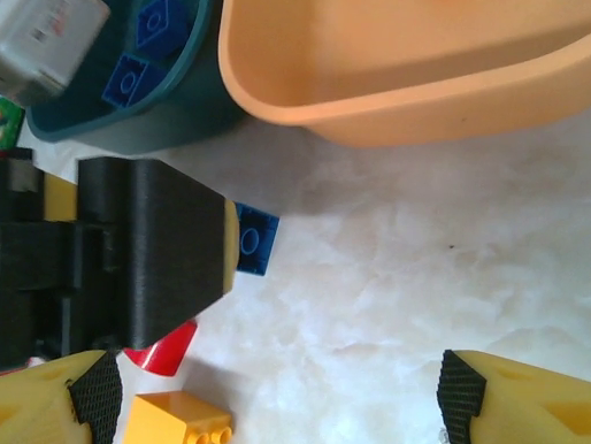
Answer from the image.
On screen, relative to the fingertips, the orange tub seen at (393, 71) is higher.
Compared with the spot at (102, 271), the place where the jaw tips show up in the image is lower.
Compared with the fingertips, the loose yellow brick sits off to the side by 4.6cm to the left.
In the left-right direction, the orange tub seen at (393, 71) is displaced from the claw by 5.5cm to the right.
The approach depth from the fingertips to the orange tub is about 15.3cm.
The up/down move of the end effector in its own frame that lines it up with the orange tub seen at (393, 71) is 3.5cm up.
